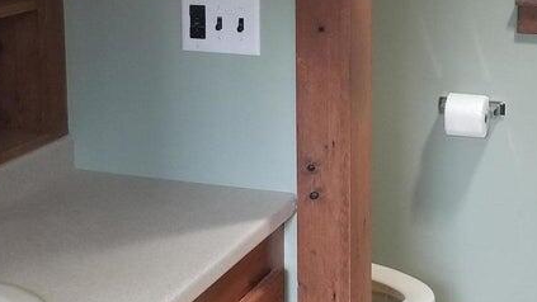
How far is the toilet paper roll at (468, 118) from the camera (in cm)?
281.8
